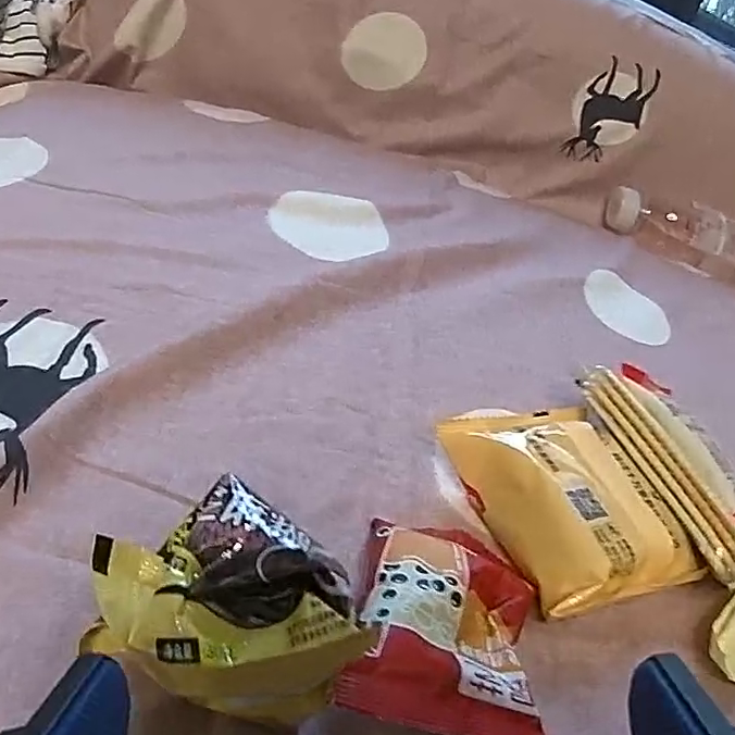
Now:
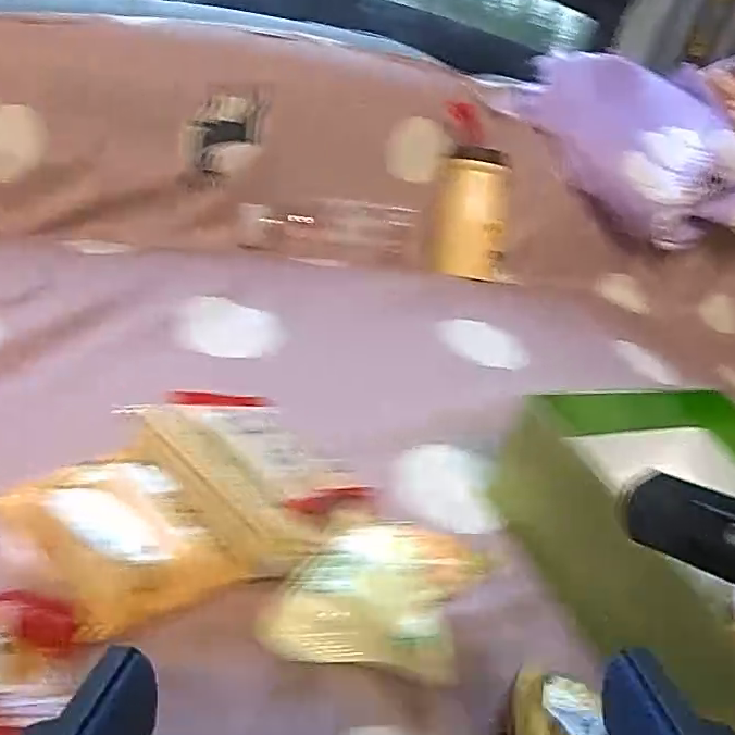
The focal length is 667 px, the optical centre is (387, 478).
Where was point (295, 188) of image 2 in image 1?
[670, 185]
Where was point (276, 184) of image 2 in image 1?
[654, 175]
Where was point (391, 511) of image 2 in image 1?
out of view
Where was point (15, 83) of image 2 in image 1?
out of view
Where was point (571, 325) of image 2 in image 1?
out of view
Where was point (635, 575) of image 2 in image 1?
out of view
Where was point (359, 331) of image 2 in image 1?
out of view
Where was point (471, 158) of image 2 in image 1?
out of view
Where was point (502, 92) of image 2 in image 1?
out of view
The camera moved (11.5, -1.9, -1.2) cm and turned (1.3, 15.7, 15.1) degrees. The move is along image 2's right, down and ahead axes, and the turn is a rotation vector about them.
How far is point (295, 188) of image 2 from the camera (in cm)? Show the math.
Same point in image 1: (670, 185)
Lens distortion: too large to triangulate
Depth by eye ≈ 58.0 cm
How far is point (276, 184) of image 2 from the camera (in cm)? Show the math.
Same point in image 1: (654, 175)
Lens distortion: too large to triangulate
Depth by eye ≈ 57.2 cm
